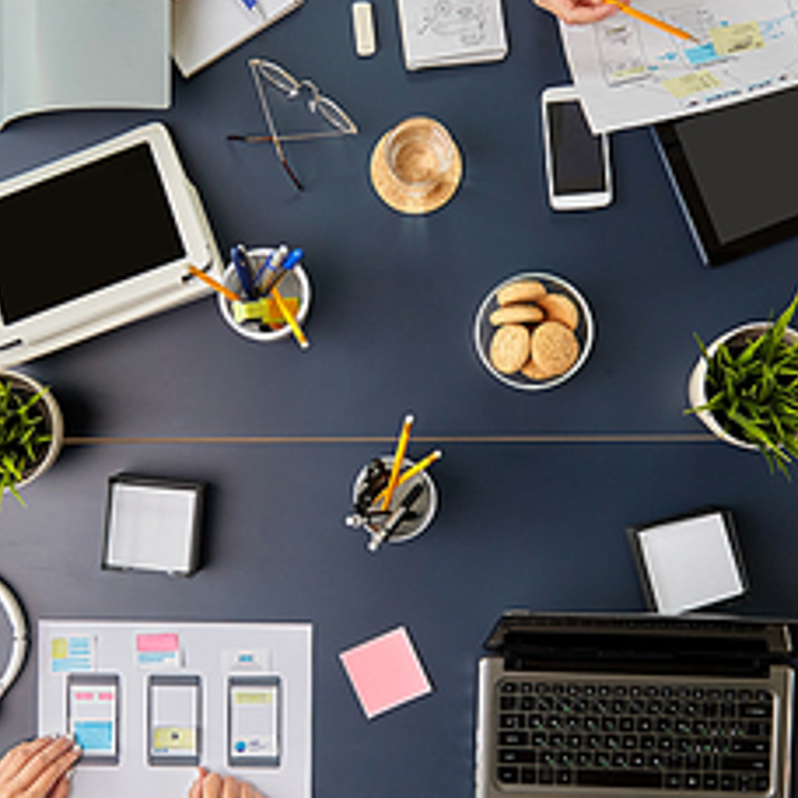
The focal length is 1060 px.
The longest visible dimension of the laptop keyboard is twenty-six centimetres.
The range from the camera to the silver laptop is one hundred three centimetres.
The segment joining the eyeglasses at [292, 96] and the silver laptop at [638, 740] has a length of seventy-three centimetres.
